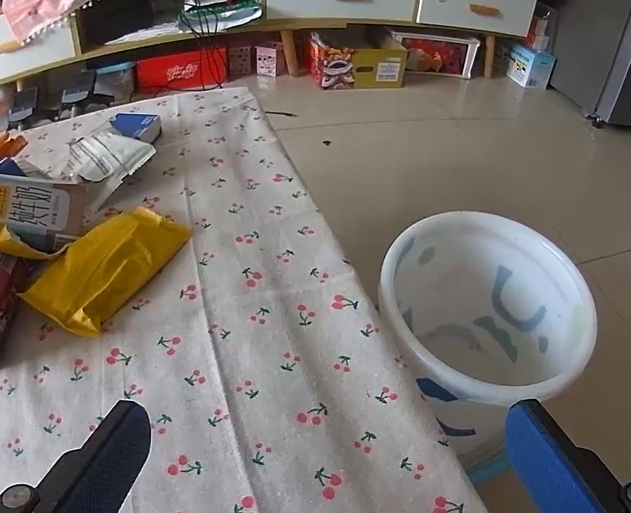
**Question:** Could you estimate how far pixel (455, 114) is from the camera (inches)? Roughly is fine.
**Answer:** Depth: 48 in.

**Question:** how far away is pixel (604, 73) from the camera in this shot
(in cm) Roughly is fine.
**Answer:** Roughly 120 cm from the viewpoint.

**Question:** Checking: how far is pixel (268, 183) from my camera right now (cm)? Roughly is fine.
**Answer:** 39 cm.

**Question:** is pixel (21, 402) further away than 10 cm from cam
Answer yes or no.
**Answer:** Yes

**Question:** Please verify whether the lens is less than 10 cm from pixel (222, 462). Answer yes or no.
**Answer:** No

